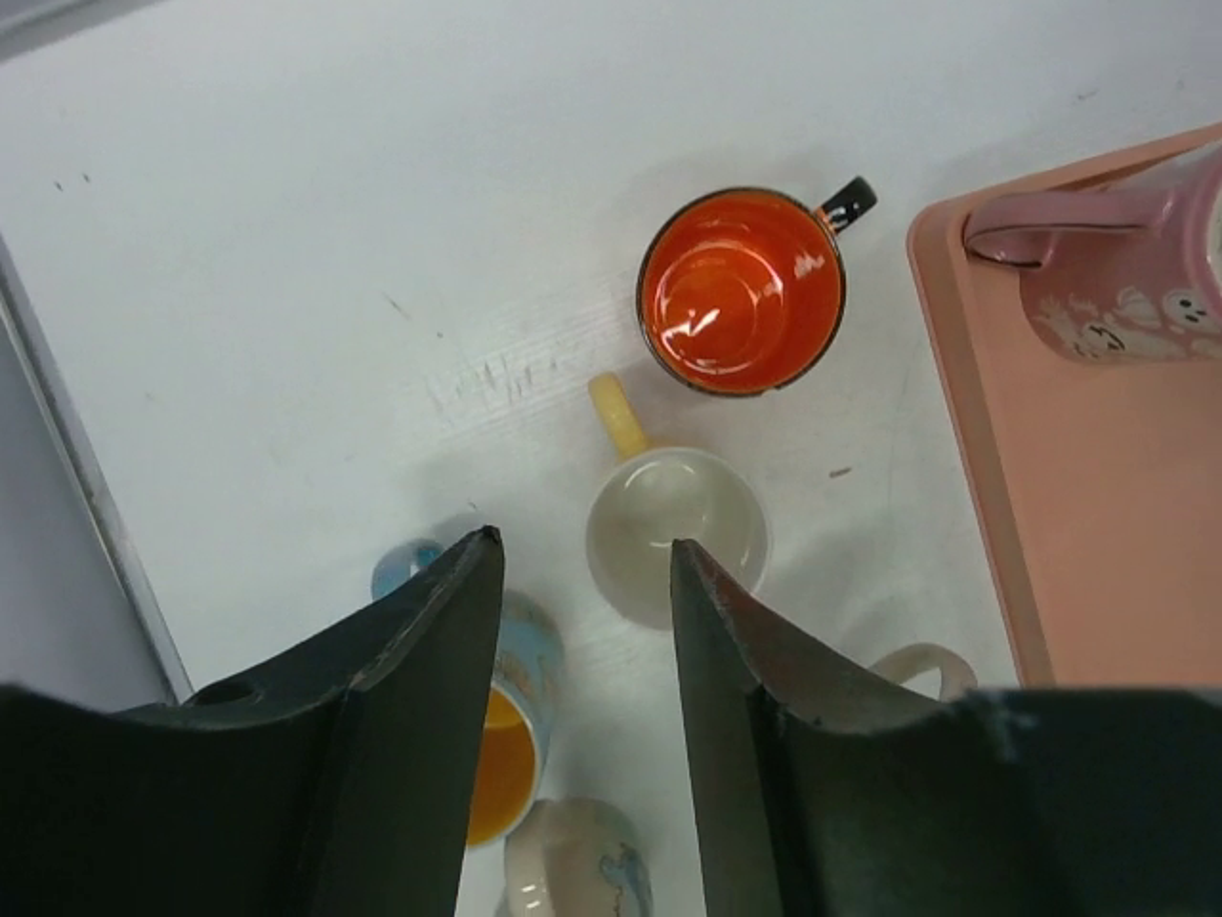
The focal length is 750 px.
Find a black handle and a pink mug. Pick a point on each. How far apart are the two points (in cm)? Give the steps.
Black handle: pixel (854, 199), depth ≈ 32.3 cm
Pink mug: pixel (1117, 262), depth ≈ 30.3 cm
Gap in the image plane ≈ 10.7 cm
Depth gap = 32.3 − 30.3 = 2.0 cm
Straight-line distance = √(gap in the image plane² + depth gap²) = √(10.7² + 2.0²) = 10.9 cm
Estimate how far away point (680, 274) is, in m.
0.391
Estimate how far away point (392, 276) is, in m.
0.403
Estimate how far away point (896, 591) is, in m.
0.416
